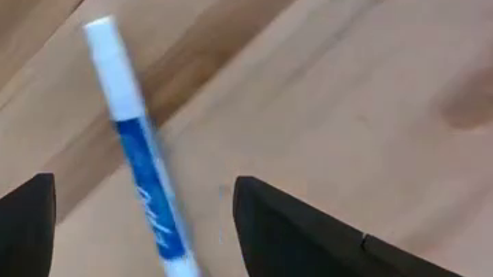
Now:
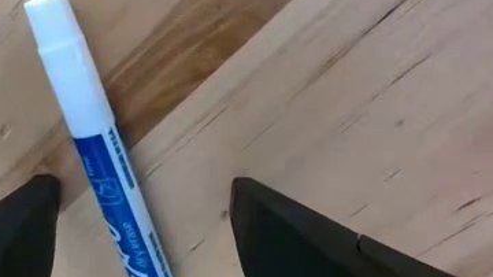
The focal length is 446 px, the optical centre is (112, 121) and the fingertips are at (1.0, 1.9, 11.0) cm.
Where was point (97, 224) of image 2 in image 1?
[132, 187]
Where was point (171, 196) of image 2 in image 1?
[188, 167]
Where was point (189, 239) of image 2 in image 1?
[200, 202]
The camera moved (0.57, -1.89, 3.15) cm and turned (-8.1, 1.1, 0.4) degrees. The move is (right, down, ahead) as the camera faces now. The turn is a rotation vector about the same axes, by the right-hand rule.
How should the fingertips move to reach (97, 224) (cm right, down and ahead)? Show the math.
In image 1: (132, 187)
Lens distortion: small
Without the rotation = (132, 187) rotated by (8.1, -1.1, -0.4) degrees = (123, 123)
Shift in y = 123 - 224 = -101 px
Pixels from centre = 123 - 121 = 2 px
Depth = (focal length * move down - pixels from centre * move ahead) / shift = (446 * (-1.89) - 2 * 3.15) / (-101) = (-842.94 - 6.3) / (-101) = -849.24 / (-101) = 8.4 cm
Right of the camera = (x - centre x) * depth / focal length = (97 - 112) * 8.4 / 446 = -0.3 cm
Down from the camera = (y - centre y) * depth / focal length = (224 - 121) * 8.4 / 446 = 1.9 cm
From the fingertips = (right, down, depth) - fingertips = (-0.3, 1.9, 8.4) - (1.0, 1.9, 11.0) = (-1.3, 0.0, -2.6) cm
Between the fingers? yes
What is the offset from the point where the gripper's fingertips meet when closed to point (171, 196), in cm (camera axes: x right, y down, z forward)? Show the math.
In image 1: (188, 167)
Lens distortion: small
Without the rotation = (188, 167) rotated by (8.1, -1.1, -0.4) degrees = (179, 103)
Shift in y = 103 - 196 = -93 px
Pixels from centre = 103 - 121 = -18 px
Depth = (focal length * move down - pixels from centre * move ahead) / shift = (446 * (-1.89) - (-18) * 3.15) / (-93) = (-842.94 - (-56.7)) / (-93) = -786.24 / (-93) = 8.5 cm
Right of the camera = (x - centre x) * depth / focal length = (171 - 112) * 8.5 / 446 = 1.1 cm
Down from the camera = (y - centre y) * depth / focal length = (196 - 121) * 8.5 / 446 = 1.4 cm
From the fingertips = (right, down, depth) - fingertips = (1.1, 1.4, 8.5) - (1.0, 1.9, 11.0) = (0.1, -0.5, -2.5) cm
Between the fingers? maybe
